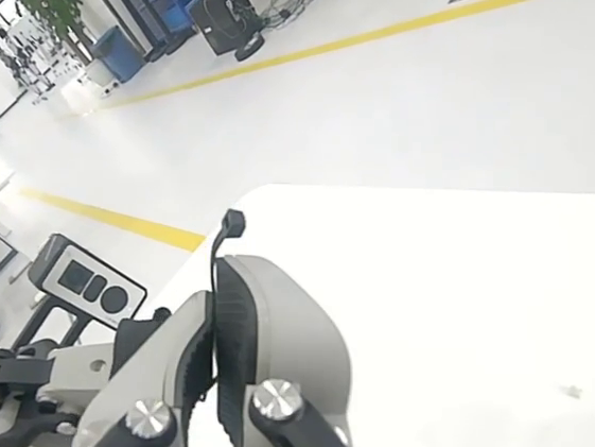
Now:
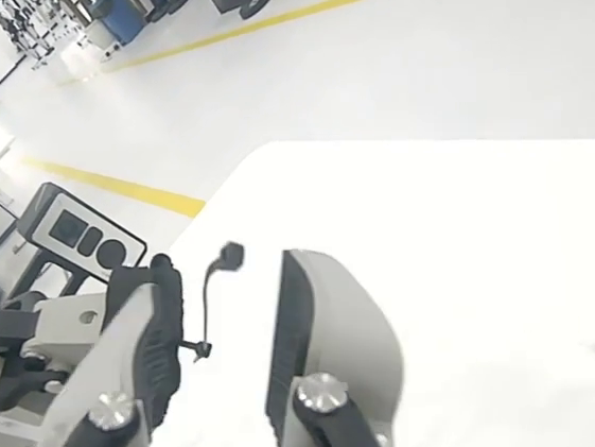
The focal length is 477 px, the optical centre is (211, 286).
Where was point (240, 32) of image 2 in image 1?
[234, 73]
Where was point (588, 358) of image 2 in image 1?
[555, 399]
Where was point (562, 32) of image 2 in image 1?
[539, 81]
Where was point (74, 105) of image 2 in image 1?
[73, 139]
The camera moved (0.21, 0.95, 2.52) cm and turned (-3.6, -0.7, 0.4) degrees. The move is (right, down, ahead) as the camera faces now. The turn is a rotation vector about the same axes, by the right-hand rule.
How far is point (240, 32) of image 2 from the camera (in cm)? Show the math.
Same point in image 1: (234, 73)
Lens distortion: small
Without the rotation = (234, 73) rotated by (3.6, 0.7, -0.4) degrees = (239, 36)
Shift in y = 36 − 32 = 4 px, too small to triangulate
Depth ≈ 320.4 cm
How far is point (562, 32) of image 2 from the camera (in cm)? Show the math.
Same point in image 1: (539, 81)
Lens distortion: small
Without the rotation = (539, 81) rotated by (3.6, 0.7, -0.4) degrees = (556, 40)
Shift in y = 40 − 32 = 8 px, too small to triangulate
Depth ≈ 142.8 cm
